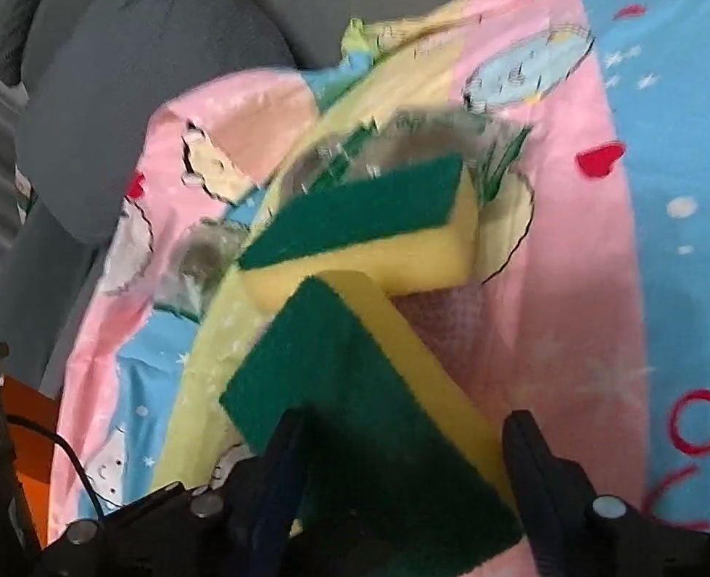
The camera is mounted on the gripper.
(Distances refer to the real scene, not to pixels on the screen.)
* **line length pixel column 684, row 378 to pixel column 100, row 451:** 0.468 m.
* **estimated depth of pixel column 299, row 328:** 0.129 m.
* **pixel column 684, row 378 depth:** 0.117 m.
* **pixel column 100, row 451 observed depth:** 0.373 m.
